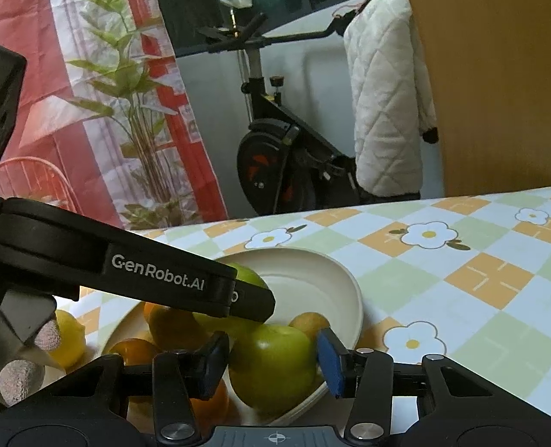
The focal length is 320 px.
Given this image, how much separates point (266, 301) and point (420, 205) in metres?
0.262

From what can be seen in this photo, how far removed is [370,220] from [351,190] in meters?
0.709

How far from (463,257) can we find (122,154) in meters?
1.026

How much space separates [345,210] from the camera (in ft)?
1.317

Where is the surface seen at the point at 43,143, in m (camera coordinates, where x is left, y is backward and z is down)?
(0.714, -0.791, -0.273)

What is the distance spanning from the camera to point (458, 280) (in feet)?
0.697

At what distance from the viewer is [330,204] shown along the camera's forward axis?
123.7 centimetres

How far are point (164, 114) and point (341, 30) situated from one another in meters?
0.653

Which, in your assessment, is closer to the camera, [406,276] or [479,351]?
[479,351]

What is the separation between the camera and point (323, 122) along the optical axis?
1.392 meters

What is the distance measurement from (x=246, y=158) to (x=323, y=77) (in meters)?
0.499

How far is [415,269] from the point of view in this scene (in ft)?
0.798

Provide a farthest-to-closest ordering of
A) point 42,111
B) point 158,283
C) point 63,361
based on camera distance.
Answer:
point 42,111, point 63,361, point 158,283

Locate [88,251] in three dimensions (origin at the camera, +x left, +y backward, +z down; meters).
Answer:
(0.053, -0.080, 0.006)

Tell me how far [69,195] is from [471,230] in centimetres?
104.1

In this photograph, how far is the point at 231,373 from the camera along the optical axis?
128 millimetres

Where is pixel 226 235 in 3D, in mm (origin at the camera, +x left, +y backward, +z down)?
(65, -427, 16)

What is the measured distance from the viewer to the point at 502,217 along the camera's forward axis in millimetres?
274

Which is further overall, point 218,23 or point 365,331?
point 218,23

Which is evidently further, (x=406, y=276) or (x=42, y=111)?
(x=42, y=111)

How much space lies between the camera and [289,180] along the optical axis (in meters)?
1.269

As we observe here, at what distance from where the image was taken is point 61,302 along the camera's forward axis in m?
0.383

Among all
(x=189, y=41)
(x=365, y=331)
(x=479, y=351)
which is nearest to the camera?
(x=479, y=351)
